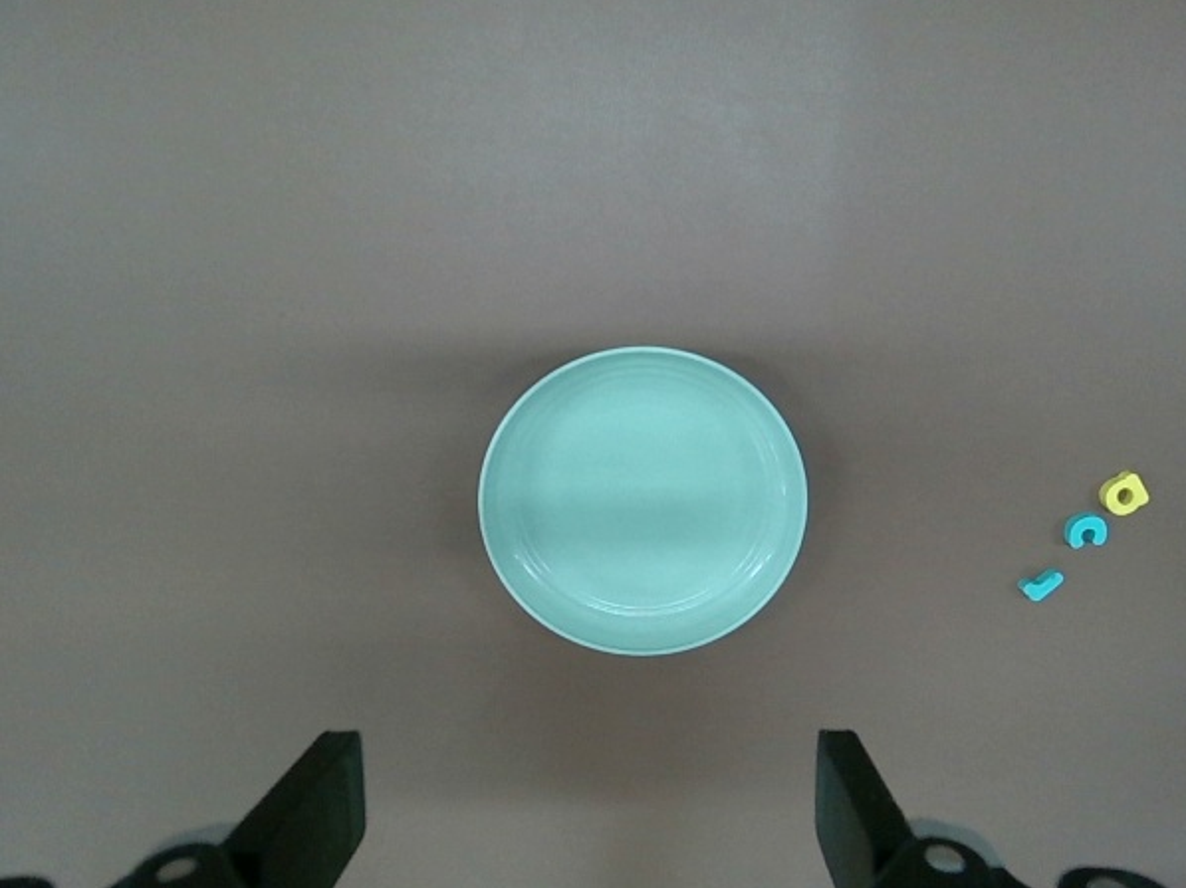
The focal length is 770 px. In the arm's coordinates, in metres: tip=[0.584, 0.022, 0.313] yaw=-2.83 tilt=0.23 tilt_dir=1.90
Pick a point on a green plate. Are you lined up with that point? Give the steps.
Green plate: at (645, 478)
Going straight down, the gripper lands at: (620, 395)
Error right in the picture ~ 0.014 m
Error up in the picture ~ -0.053 m
Picture right, in the arm's axes = (cos(yaw), sin(yaw)) = (cos(-2.83), sin(-2.83)) = (-0.952, -0.307)
Picture up, in the arm's axes = (-sin(yaw), cos(yaw)) = (0.307, -0.952)
Move = error right * picture right + error up * picture up = 0.014 * (-0.952, -0.307) + (-0.053) * (0.307, -0.952) = (-0.030, 0.046) m
New position = tip + move = (0.584, 0.022) + (-0.030, 0.046) = (0.554, 0.068) m
Length of the move = sqrt((-0.030)**2 + 0.046**2) = 0.055 m
Lined up (within 0.02 m)? 0.055 >= 0.02, so no
